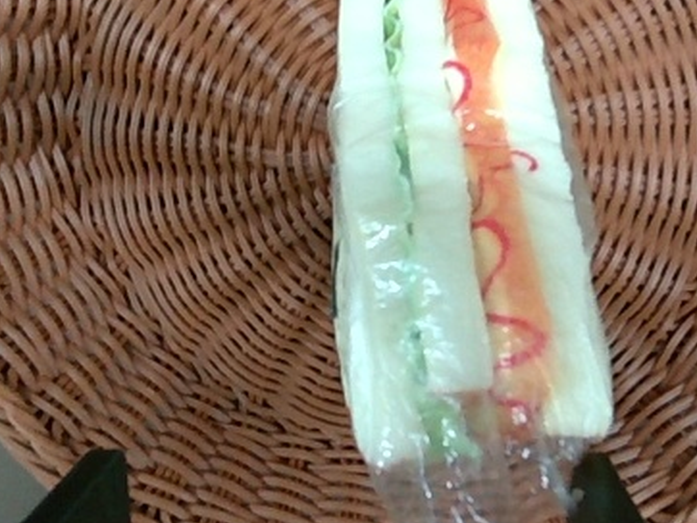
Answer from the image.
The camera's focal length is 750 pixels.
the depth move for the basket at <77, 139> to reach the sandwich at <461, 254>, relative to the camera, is closer
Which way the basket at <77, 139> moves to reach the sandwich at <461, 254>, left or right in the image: right.
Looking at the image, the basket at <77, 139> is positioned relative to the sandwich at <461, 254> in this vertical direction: up.
